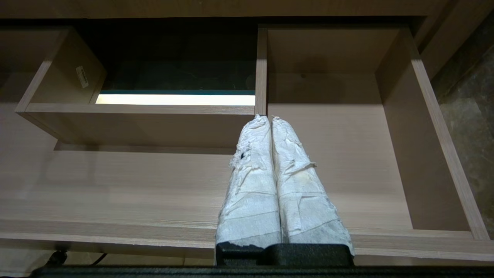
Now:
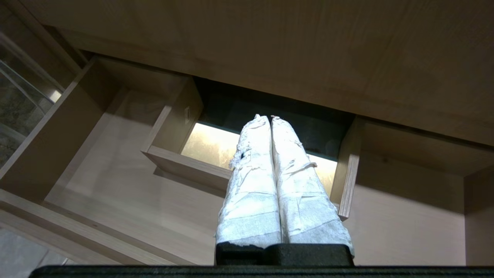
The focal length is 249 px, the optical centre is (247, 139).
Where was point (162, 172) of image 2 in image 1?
[67, 146]
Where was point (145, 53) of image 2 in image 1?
out of view
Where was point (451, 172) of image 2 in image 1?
[363, 71]
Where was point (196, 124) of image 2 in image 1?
[100, 94]
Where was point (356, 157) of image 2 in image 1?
[263, 61]
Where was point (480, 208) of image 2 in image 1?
[391, 89]
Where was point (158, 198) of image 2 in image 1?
[63, 173]
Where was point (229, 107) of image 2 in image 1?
[137, 69]
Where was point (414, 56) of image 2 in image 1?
out of view
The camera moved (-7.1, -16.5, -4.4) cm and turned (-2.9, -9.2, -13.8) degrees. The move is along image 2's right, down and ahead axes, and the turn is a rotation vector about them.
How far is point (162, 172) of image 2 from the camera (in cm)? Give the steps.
Same point in image 1: (67, 146)
Lens distortion: small
Without the rotation = (67, 146) rotated by (2.9, 9.2, 13.8) degrees = (126, 99)
Disparity in y = 99 − 172 = -73 px
Pixels from centre = 99 − 139 = -40 px
Depth = (focal length × move down − pixels from centre × move ahead) ÷ disparity = (249 × (-16.5) − (-40) × (-4.4)) ÷ (-73) = (-4108.5 − 176) ÷ (-73) = -4284.5 ÷ (-73) = 58.7 cm
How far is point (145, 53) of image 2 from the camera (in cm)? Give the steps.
Same point in image 1: out of view, so can't triangulate
Estimated depth ≈ 47.7 cm
